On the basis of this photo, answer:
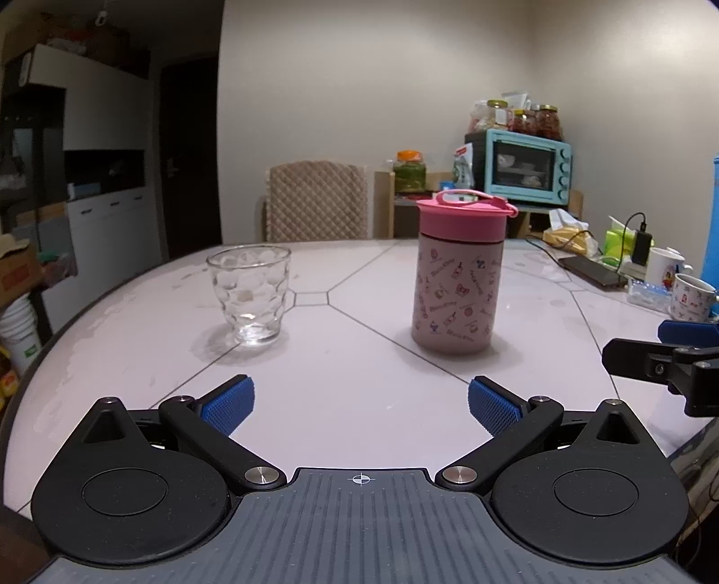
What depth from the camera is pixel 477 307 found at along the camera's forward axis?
290mm

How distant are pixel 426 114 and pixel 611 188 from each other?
87.3 cm

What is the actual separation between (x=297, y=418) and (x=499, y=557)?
8.20 inches

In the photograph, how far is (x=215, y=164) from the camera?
8.525 ft

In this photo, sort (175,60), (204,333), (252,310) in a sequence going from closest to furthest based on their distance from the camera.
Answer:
(252,310) < (204,333) < (175,60)

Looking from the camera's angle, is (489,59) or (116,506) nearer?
(116,506)

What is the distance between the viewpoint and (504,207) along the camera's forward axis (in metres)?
0.272

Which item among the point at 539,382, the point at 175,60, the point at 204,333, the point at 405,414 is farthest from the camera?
the point at 175,60

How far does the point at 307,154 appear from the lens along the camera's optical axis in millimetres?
1386

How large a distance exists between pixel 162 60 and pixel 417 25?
8.095ft

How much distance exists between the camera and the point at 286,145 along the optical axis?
53.70 inches

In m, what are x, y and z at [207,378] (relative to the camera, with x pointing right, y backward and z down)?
(-0.133, -0.265, 0.071)

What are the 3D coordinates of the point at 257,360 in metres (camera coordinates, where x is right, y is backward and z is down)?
(-0.095, -0.298, 0.059)

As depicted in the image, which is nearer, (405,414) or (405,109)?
(405,414)

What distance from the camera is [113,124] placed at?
5.938 feet

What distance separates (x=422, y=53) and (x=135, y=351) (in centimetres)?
161.0

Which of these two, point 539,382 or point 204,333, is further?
point 204,333

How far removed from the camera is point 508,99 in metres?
1.299

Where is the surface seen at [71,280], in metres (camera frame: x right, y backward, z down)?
(-1.805, -1.515, -0.099)

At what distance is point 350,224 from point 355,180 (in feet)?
0.610

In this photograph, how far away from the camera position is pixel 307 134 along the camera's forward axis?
4.444ft

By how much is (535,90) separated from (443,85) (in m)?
0.523

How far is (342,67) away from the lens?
1.251 meters
